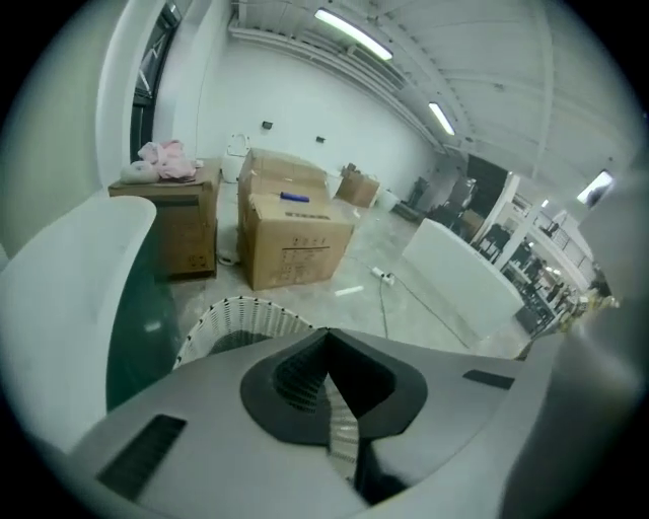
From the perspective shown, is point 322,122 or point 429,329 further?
point 322,122

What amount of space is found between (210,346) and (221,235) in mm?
1078

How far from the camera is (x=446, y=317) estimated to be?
1.24 metres

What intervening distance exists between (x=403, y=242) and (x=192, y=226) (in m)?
2.76

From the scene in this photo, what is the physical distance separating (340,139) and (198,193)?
3598mm

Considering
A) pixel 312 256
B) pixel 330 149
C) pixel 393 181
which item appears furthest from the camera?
pixel 393 181

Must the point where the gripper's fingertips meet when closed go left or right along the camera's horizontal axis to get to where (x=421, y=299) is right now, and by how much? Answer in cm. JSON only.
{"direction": "right", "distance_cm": 94.9}

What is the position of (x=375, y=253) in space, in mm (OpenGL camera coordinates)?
(608, 27, -1792)

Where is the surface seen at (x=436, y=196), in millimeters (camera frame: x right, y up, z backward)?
(4718, 2549, -5423)

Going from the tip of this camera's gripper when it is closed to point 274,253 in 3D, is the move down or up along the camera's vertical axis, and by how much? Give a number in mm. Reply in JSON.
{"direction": "up", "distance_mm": 65}

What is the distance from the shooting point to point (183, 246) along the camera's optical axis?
1.947 ft

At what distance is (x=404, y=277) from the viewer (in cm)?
158.4

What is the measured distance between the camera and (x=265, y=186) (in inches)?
33.17

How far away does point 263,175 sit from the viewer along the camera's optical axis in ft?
2.74

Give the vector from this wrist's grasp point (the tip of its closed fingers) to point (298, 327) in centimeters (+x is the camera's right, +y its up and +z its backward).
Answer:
(-7.7, -13.4, -26.4)

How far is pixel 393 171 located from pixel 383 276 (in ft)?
14.12

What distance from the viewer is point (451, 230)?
3.57 meters

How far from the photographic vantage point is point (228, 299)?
13.76 inches

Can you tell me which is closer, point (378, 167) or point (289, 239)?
point (289, 239)

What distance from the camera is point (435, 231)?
1.62 meters

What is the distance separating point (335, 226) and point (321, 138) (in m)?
3.15

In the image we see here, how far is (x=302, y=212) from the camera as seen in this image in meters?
0.80

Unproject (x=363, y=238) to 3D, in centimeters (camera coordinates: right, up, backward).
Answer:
(52.1, 23.8, -204.0)

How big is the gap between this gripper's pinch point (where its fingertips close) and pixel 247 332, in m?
0.45

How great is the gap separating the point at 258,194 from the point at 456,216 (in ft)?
15.95

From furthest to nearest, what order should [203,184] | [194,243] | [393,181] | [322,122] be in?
[393,181]
[322,122]
[194,243]
[203,184]

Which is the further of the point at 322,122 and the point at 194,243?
the point at 322,122
